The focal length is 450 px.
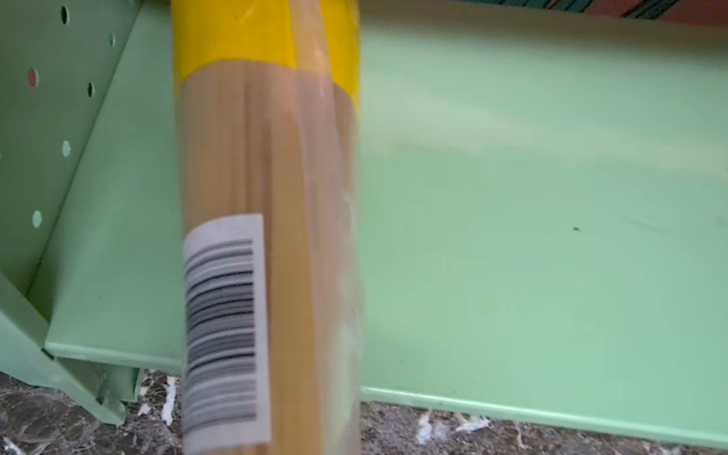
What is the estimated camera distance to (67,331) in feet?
0.411

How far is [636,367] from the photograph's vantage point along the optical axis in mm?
164

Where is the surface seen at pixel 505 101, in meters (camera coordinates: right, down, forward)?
(0.058, -0.050, 0.220)

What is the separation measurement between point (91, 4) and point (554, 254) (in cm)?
19.4

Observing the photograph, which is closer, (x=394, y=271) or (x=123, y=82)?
(x=394, y=271)

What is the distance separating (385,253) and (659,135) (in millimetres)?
134

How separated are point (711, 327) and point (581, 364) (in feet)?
0.163

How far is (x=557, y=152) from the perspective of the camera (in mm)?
209

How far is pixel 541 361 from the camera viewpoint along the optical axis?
0.158m

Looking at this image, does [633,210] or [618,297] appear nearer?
[618,297]

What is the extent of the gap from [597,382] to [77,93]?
20.4cm

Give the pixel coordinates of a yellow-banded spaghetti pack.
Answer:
(260,305)

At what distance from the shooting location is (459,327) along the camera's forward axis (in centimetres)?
15.8

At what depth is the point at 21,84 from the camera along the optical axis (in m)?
0.120

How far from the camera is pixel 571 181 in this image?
0.202 m

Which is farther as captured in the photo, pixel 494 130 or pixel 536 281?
pixel 494 130

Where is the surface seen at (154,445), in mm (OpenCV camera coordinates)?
(-116, 113, 220)

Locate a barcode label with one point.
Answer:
(225, 333)

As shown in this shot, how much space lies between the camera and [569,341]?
16.4cm
